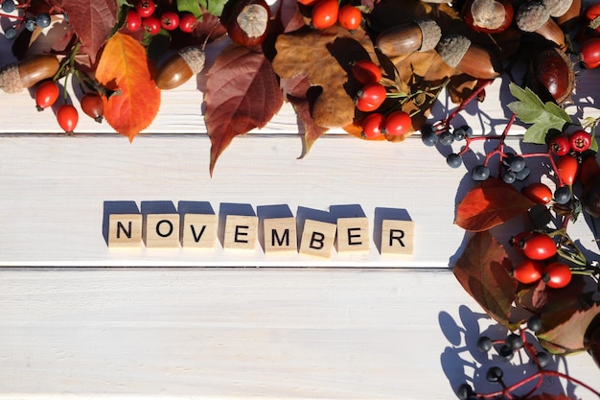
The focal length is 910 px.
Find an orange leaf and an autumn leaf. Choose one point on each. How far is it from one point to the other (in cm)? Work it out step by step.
Orange leaf: at (128, 85), depth ≈ 49.5 cm
Autumn leaf: at (239, 96), depth ≈ 48.9 cm
Offset in the image plane ≈ 6.1 cm
Depth offset = 49.5 − 48.9 = 0.6 cm
Straight-line distance = √(offset in the image plane² + depth offset²) = √(6.1² + 0.6²) = 6.1 cm
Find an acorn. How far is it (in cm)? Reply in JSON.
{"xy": [409, 37], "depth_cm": 48.1}
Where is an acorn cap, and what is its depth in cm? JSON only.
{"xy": [452, 49], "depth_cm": 48.5}
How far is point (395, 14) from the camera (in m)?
0.50
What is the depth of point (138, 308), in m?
0.48
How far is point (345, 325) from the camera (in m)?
0.48
